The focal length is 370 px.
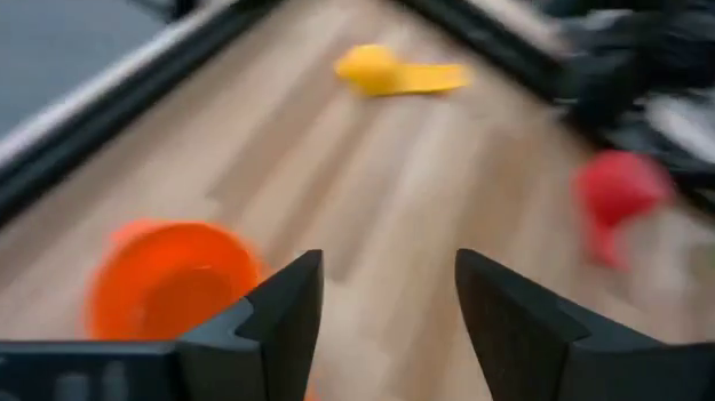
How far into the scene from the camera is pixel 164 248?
0.607ft

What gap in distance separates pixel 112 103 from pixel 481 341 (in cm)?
25.7

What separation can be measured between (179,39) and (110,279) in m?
0.192

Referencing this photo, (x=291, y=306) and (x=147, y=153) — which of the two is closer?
(x=291, y=306)

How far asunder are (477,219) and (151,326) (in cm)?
24.9

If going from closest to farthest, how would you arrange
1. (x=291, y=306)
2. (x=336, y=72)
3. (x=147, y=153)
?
(x=291, y=306), (x=147, y=153), (x=336, y=72)

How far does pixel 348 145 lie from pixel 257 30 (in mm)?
134

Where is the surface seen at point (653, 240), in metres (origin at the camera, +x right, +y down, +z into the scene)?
(0.315, 0.043, 0.387)

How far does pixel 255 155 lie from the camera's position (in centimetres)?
27.2

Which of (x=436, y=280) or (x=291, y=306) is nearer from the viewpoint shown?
(x=291, y=306)

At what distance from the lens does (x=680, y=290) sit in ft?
1.197

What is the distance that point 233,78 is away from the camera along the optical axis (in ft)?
0.971

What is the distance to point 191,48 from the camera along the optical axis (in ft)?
0.915

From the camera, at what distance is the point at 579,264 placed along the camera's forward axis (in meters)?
0.334

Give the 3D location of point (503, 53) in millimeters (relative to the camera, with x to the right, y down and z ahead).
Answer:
(170, -171, 428)

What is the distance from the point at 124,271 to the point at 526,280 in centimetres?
17.3

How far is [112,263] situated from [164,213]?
0.223ft

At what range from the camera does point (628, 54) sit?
1.256 feet

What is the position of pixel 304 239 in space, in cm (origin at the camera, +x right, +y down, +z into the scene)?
(-3.6, 2.7, 25.6)

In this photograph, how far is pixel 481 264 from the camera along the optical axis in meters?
0.093

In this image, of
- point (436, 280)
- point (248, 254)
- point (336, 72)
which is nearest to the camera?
point (248, 254)

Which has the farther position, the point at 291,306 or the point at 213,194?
the point at 213,194

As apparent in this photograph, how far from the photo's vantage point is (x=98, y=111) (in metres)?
0.231
